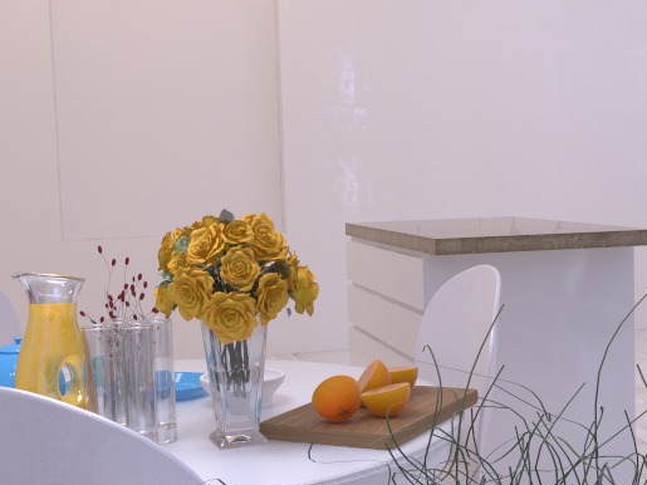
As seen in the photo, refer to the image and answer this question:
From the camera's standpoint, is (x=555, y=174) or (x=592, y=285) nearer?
(x=592, y=285)

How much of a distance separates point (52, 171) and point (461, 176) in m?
2.32

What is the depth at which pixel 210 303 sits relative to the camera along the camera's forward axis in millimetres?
1570

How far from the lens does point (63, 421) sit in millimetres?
980

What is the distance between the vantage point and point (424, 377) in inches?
89.9

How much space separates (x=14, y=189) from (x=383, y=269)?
3.14 metres

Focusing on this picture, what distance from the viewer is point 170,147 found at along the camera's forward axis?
6385 mm

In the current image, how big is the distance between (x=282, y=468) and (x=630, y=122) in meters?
5.69

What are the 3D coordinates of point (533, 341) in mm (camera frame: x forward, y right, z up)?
(3207, 611, -287)

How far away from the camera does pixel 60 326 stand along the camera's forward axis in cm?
164

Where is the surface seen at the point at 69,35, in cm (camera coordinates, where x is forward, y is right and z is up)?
(625, -138, 113)

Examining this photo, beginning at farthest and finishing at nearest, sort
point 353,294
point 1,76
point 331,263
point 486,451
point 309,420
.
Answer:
1. point 331,263
2. point 1,76
3. point 353,294
4. point 486,451
5. point 309,420

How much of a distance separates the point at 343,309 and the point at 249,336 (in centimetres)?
491

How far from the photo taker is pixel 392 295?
11.4ft

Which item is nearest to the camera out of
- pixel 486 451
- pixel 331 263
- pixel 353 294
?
pixel 486 451

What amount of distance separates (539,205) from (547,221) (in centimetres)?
298

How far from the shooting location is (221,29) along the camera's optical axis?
6.40 m

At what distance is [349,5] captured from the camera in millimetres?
6392

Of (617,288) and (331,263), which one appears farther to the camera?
(331,263)

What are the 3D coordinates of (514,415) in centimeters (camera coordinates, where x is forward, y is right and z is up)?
(321, 56, -50)

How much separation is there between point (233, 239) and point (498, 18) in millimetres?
5272

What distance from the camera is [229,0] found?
6400 mm

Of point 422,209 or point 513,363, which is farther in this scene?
point 422,209
